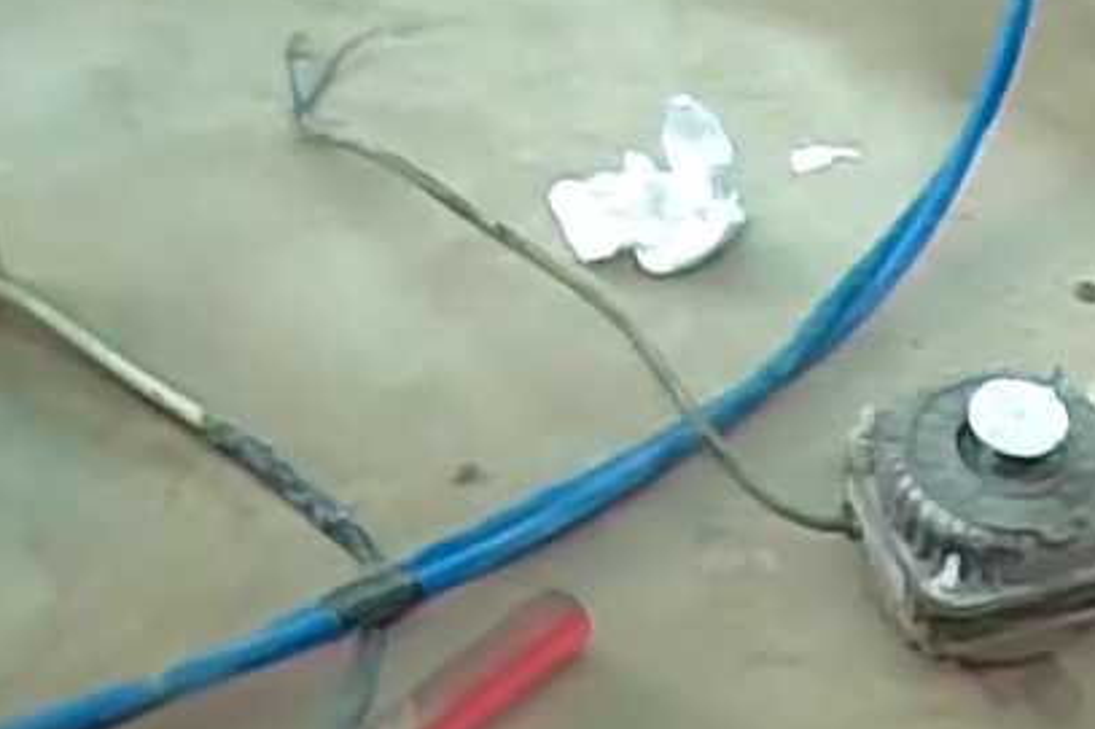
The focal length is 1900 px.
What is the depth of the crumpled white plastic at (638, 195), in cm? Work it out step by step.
Endpoints: (575, 256), (732, 141)
True size ≈ 7.3 cm
Size in pixels = √((732 - 575)² + (256 - 141)²) = 195 px
Depth = focal length × true size / size in pixels = 1900 × 7.3 / 195 = 71.1 cm
